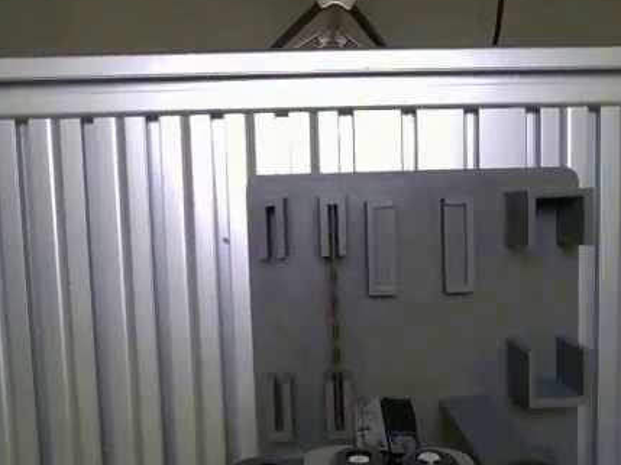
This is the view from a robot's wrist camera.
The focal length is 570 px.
Q1. Depth check: which is nearer the camera, the surface at 556,36 or the surface at 461,390?
A1. surface at 461,390

Q2. distance the grey fixture plate seen at 421,329 and the surface at 164,242
Measure in mm. Roughly is fine. Number only.
A2. 170

Q3. Camera-to-grey fixture plate seen at 421,329 range? Measure in mm. Roughly is fine. Number only.
A3. 353

Q4. Quick one: depth of the surface at 403,73? Measure in mm. Roughly is fine. Number only.
A4. 358

Q5. How far does the surface at 600,287 lie from the point of view of this shot? Measure in mm. Roughly is fine. Number only.
A5. 359

Q6. From the camera, how far is the surface at 164,242? Measure in mm. Roughly is fine. Number only.
A6. 363

Q7. Estimate depth: the surface at 520,264. Measure in mm. Roughly is fine. Number only.
A7. 353

